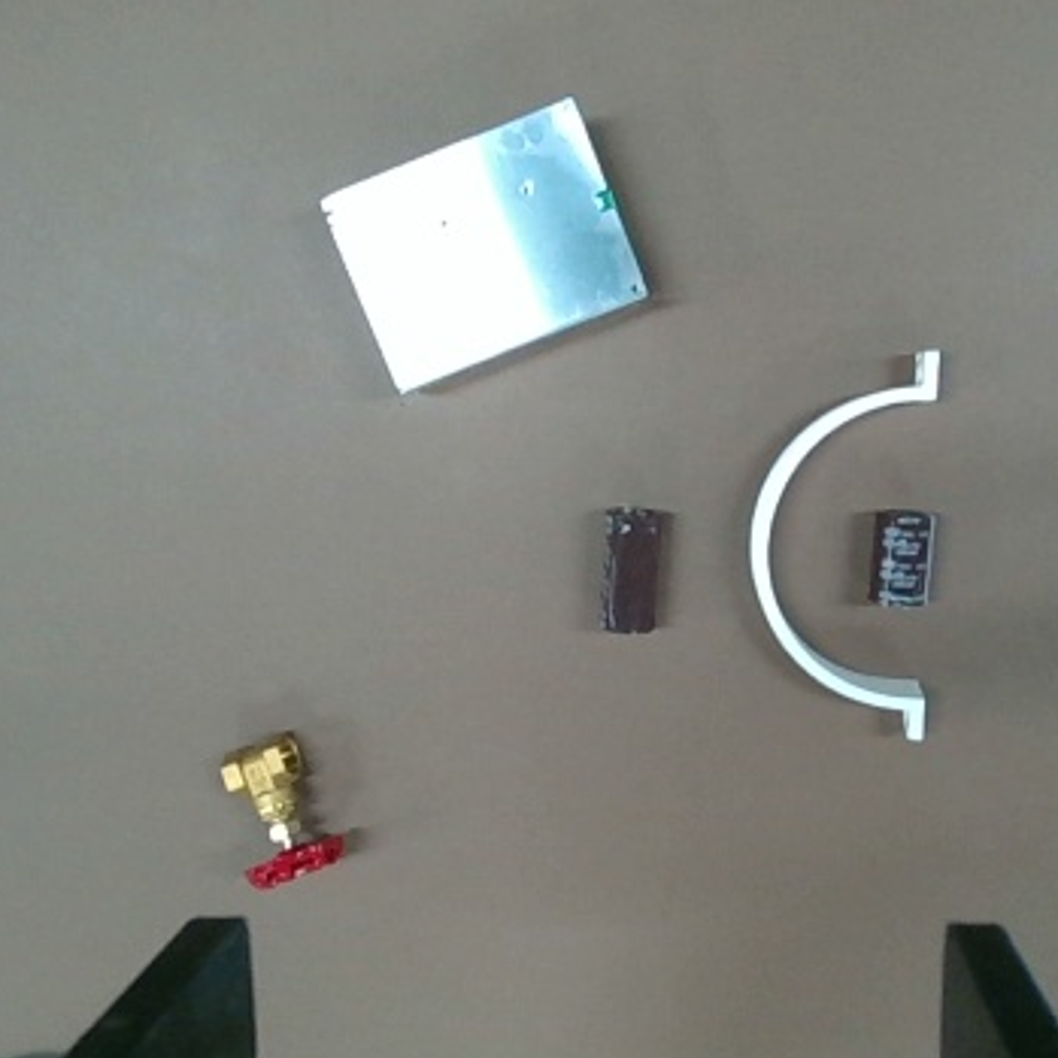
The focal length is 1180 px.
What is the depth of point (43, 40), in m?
0.582
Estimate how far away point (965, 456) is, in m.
0.612
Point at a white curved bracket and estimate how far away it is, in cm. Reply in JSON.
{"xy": [898, 695], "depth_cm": 60.8}
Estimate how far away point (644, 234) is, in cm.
59.6
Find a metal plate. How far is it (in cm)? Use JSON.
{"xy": [489, 244], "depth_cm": 56.0}
